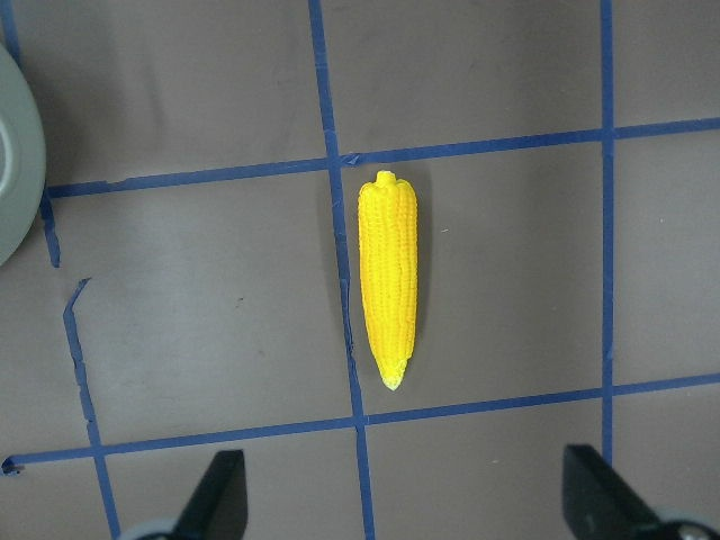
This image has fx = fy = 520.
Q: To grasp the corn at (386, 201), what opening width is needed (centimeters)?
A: 4.6 cm.
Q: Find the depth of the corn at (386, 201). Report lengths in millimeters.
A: 406 mm.
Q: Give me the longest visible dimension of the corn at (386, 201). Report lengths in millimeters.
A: 185 mm.
